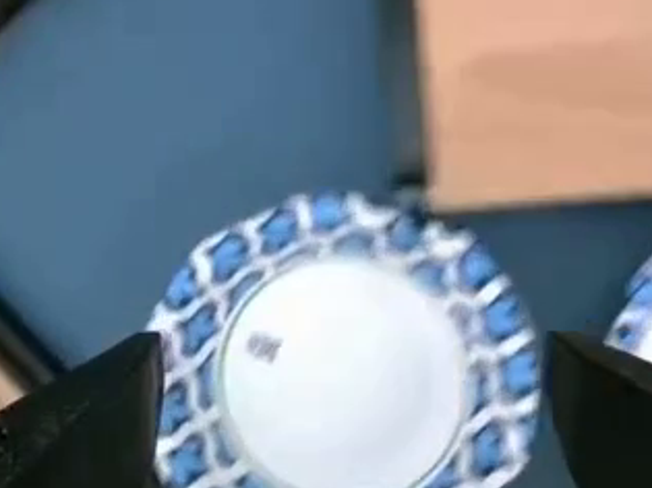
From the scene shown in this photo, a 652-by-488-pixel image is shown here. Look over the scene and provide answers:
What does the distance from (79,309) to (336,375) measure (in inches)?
5.81

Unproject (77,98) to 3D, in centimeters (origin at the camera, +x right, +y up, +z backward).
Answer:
(-14.0, 8.2, -36.9)

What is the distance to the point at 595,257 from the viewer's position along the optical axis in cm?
35.7

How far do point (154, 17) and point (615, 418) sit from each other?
0.342m

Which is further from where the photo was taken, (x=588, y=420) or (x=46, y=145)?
(x=46, y=145)

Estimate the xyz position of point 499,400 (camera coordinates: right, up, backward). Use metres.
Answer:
(0.081, -0.074, -0.320)

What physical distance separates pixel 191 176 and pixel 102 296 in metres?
0.083

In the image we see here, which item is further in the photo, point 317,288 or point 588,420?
point 317,288

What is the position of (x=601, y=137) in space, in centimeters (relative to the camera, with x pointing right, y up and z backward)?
(12.8, 5.0, -31.8)

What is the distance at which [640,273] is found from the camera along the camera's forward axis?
0.357 m

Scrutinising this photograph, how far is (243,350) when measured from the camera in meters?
0.343

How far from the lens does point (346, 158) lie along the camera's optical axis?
14.25 inches

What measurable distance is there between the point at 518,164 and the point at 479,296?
0.212ft

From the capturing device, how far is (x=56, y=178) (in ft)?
1.211

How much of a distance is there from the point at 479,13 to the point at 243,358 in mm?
205

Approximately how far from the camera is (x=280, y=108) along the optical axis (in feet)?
1.191

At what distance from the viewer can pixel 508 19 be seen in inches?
12.63

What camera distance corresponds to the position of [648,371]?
9.2cm

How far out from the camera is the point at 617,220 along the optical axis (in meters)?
0.357

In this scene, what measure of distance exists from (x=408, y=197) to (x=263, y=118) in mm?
94
